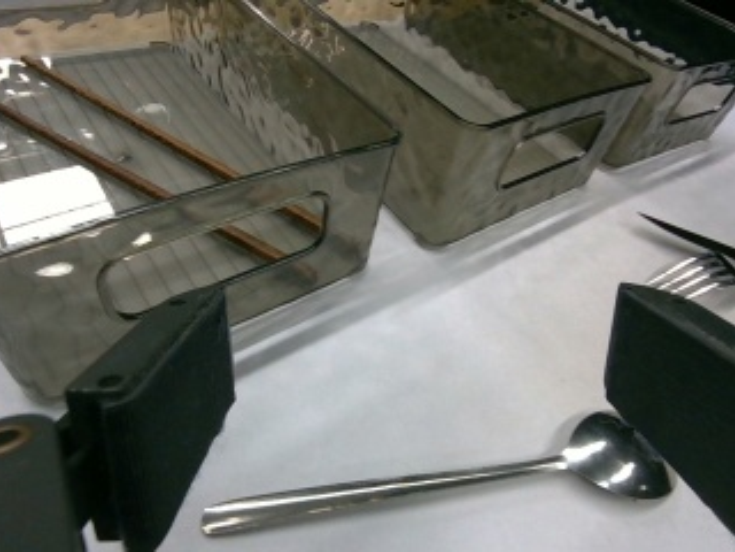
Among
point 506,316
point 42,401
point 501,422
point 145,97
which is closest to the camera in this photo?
point 42,401

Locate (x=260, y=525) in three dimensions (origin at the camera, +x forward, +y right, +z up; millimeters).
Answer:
(164, -35, -82)

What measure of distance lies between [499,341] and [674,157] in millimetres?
263

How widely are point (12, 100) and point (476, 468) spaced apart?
0.325m

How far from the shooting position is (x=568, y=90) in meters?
0.326

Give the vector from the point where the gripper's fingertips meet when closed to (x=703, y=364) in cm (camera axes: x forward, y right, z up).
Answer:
(-4.0, 3.8, -0.6)

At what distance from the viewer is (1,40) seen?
12.57 inches

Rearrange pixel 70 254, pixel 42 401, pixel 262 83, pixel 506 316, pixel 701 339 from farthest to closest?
pixel 262 83 > pixel 506 316 > pixel 42 401 > pixel 70 254 > pixel 701 339

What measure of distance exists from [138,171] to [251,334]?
12.4cm

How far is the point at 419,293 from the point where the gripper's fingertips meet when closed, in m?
0.133

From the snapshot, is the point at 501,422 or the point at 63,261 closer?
the point at 63,261

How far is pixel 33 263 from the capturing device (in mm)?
136

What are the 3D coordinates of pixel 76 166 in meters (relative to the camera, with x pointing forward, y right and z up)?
(0.266, -0.153, 0.058)

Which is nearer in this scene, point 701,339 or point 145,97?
point 701,339

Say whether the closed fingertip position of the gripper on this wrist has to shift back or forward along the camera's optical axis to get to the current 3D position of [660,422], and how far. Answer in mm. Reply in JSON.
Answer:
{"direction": "back", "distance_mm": 31}

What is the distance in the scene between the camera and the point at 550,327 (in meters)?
0.243

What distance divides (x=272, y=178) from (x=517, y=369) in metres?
0.137

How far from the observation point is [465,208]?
0.251 metres

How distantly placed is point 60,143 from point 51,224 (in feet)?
0.203

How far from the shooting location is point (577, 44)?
31.1cm

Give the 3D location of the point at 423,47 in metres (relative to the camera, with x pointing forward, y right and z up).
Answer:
(0.430, 0.049, 0.198)

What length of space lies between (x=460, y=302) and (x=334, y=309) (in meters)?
0.063

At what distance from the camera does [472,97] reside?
39.0 centimetres

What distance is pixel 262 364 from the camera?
0.205 m

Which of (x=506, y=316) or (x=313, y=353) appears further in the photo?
(x=506, y=316)

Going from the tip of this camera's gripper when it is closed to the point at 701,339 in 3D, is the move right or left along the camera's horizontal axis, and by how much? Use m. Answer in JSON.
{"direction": "right", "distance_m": 0.038}

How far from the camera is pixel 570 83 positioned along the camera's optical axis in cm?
32.3
